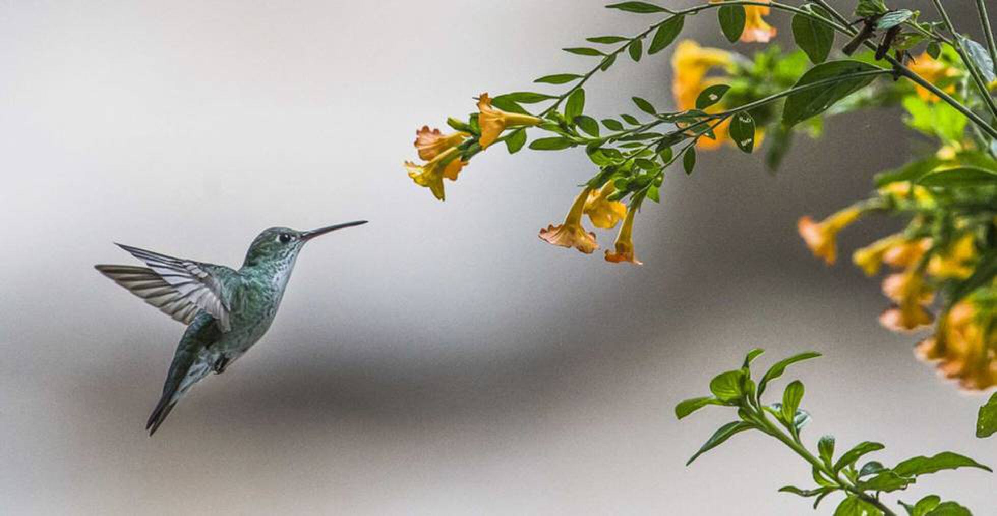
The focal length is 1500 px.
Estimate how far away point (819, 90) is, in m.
0.42
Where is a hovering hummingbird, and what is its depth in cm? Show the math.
Location: (213, 303)
Opposite edges: (146, 424), (365, 221)
Apparent span = √((365 − 146)² + (424 − 221)²) = 299 px
Real span ≈ 9.9 cm
Depth = focal length × real span ÷ apparent span = 1500 × 9.9 ÷ 299 = 49.7 cm
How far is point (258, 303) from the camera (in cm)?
49.4
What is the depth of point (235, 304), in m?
0.49
